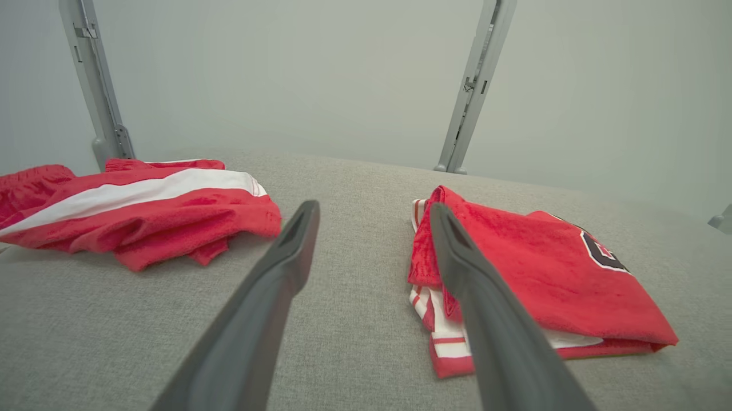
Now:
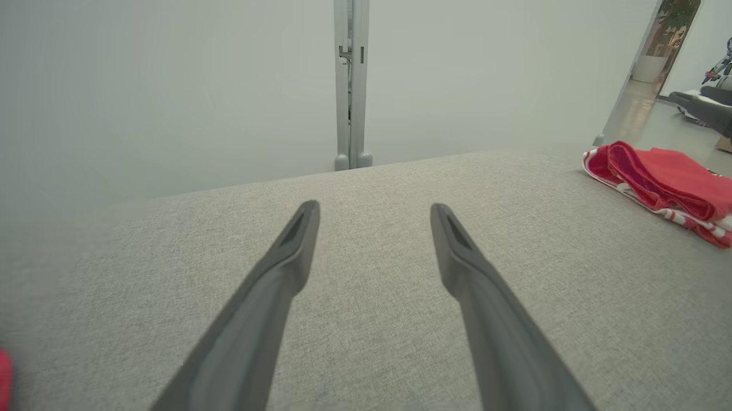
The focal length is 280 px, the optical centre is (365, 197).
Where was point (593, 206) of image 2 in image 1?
[652, 250]
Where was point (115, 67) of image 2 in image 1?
[304, 63]
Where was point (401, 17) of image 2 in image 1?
[527, 62]
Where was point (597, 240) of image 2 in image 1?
[641, 269]
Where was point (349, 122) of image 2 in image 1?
[455, 142]
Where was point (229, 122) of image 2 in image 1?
[364, 118]
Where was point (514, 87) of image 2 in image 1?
[626, 143]
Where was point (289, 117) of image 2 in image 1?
[409, 124]
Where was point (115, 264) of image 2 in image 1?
[311, 181]
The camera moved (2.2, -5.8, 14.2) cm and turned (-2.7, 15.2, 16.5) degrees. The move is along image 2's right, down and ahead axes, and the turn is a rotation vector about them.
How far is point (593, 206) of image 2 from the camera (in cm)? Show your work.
Match in image 1: (652, 250)
Lens distortion: too large to triangulate
Depth by eye ≈ 32.3 cm
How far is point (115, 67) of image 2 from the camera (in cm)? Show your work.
Match in image 1: (304, 63)
Lens distortion: too large to triangulate
Depth by eye ≈ 49.6 cm
